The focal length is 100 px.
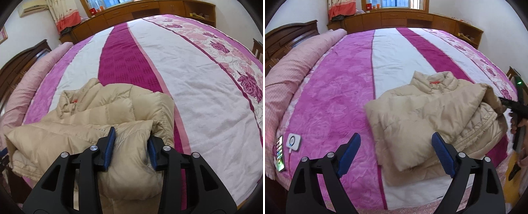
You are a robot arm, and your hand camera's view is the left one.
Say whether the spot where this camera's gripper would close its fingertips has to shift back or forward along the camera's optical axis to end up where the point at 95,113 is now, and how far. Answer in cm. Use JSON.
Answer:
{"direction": "forward", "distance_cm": 5.6}

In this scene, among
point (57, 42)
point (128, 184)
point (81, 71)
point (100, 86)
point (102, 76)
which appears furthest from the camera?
point (57, 42)

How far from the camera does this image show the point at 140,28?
56.9 centimetres

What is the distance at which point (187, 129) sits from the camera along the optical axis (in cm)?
14.5

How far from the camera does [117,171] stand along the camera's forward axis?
0.075m

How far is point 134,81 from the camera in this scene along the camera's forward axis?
255mm

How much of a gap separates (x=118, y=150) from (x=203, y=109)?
16.6 centimetres

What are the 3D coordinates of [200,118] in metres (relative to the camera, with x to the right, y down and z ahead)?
(0.125, 0.023, 0.146)

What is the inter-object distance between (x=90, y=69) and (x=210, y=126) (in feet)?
1.468

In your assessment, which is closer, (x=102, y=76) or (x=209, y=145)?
(x=209, y=145)

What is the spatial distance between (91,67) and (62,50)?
1.115 metres

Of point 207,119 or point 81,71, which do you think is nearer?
point 207,119

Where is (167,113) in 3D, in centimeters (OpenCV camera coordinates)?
(5.1, 1.2, 13.0)

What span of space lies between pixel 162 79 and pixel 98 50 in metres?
0.467

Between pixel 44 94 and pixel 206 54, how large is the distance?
846 millimetres

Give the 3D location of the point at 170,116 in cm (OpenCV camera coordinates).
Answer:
(5.6, 1.6, 13.1)

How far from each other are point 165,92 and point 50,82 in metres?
0.743

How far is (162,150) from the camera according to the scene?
0.251 feet

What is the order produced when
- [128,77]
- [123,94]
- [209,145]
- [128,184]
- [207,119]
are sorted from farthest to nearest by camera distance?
1. [128,77]
2. [123,94]
3. [207,119]
4. [209,145]
5. [128,184]

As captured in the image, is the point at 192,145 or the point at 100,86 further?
the point at 100,86

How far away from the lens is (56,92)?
15.61 inches

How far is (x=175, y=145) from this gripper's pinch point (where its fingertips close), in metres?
0.077

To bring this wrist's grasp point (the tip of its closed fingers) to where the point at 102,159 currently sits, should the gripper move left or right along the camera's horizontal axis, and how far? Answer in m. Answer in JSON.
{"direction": "left", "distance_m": 0.024}

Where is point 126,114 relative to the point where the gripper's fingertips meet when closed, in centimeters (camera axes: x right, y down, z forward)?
(-0.7, -2.2, 2.5)

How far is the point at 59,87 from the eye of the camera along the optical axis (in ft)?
1.355

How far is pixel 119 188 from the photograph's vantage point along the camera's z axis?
0.066 meters

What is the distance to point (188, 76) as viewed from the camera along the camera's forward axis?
0.202 metres
